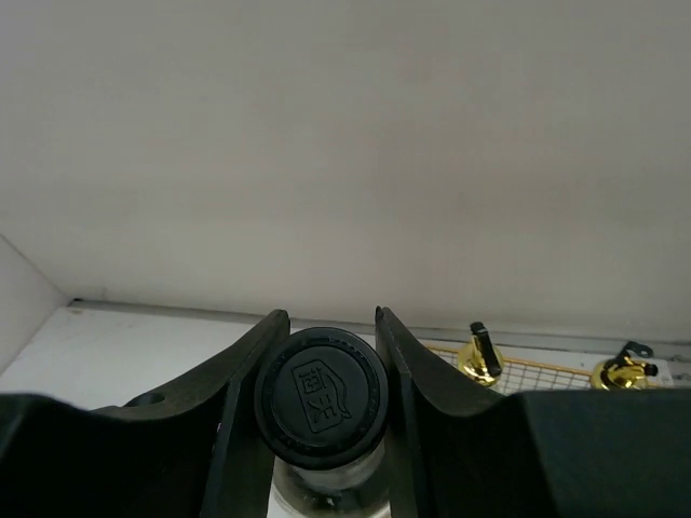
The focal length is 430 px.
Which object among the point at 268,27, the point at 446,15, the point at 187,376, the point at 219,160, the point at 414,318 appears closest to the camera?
the point at 187,376

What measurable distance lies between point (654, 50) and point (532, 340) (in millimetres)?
424

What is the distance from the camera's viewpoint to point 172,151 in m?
0.542

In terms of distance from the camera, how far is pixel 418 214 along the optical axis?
1.769 ft

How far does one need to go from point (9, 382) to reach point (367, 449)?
3.008 ft

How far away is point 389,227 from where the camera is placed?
1.856 ft

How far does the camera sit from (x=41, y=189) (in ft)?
2.120

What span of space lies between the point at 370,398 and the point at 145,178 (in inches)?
22.98

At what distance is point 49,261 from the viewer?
79.4 cm

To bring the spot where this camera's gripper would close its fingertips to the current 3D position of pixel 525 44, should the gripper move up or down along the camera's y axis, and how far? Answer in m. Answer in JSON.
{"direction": "up", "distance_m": 0.212}

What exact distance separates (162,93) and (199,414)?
0.505 metres

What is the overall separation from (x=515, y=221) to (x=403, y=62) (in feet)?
0.778

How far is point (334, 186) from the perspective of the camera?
532 millimetres

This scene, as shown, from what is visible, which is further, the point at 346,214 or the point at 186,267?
the point at 186,267

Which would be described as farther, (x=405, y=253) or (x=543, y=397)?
(x=405, y=253)

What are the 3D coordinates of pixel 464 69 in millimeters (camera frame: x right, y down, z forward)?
(111, -182, 401)

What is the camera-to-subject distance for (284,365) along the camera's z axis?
0.333 feet

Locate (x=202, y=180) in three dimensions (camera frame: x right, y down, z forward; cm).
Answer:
(-19.3, -10.8, 56.7)

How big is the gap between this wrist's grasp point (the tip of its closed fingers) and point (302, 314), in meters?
0.614

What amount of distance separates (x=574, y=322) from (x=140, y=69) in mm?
668

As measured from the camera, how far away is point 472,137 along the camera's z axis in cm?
45.0

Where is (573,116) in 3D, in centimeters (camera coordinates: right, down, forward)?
(22.1, -14.3, 41.3)

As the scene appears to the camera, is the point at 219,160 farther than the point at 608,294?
No

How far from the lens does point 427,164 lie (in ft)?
1.590

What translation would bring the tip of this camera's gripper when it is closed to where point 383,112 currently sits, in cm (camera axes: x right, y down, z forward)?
(4.3, -17.6, 29.9)

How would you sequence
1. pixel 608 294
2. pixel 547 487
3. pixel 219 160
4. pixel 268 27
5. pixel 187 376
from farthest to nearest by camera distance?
pixel 608 294 > pixel 219 160 > pixel 268 27 > pixel 187 376 > pixel 547 487

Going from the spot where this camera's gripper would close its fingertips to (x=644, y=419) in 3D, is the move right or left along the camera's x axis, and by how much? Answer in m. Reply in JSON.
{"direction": "right", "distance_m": 0.029}
